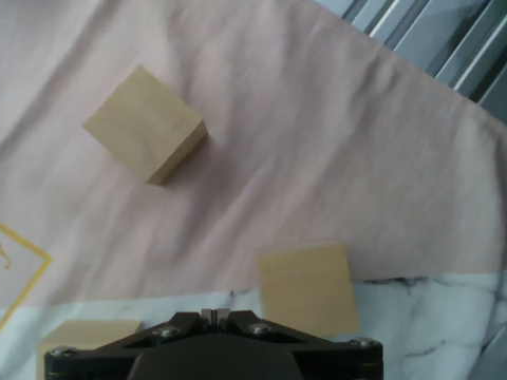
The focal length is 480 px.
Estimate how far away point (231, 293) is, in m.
0.379
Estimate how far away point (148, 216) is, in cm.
38.2
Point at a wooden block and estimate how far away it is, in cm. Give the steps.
Pixel: (146, 126)
Endpoints: (111, 94), (182, 159)
Apparent size = sqrt((182 - 111)**2 + (159 - 94)**2) = 96 px
True size ~ 6.8 cm
Depth = focal length * true size / apparent size = 480 * 6.8 / 96 = 34.0 cm
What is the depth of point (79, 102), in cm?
38.6
